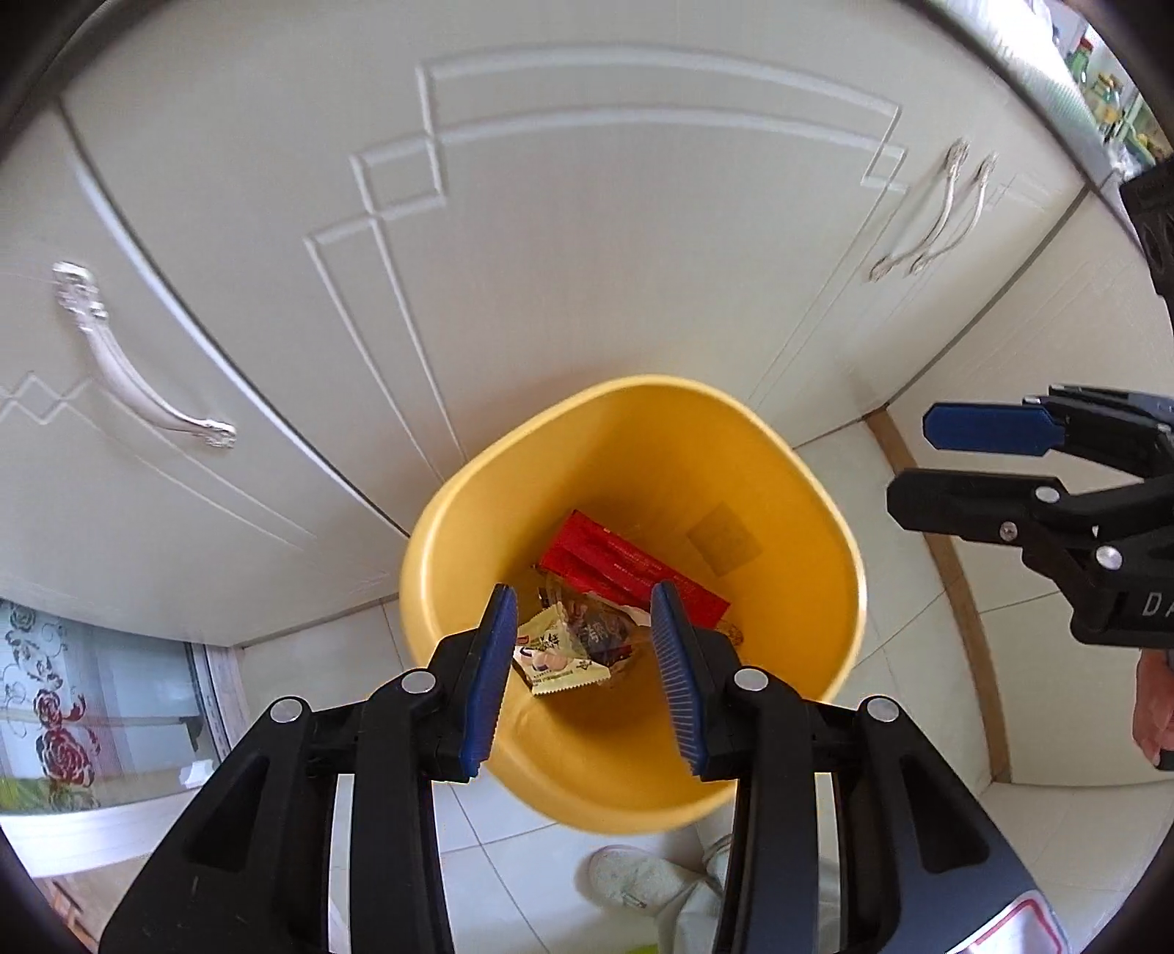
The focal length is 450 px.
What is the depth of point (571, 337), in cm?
22.9
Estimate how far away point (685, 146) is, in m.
0.13
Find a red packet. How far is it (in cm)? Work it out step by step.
Pixel: (630, 566)
Edge pixels: (621, 606), (650, 556)
Span in the image = √((650 - 621)² + (606 - 556)²) = 58 px
Real span ≈ 4.4 cm
Distance = focal length × real span / span in the image = 450 × 4.4 / 58 = 34.1 cm
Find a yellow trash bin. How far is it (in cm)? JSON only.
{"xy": [777, 470], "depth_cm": 24.4}
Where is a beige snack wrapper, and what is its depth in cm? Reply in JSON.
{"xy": [558, 657], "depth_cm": 32.1}
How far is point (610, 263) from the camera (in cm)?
18.6
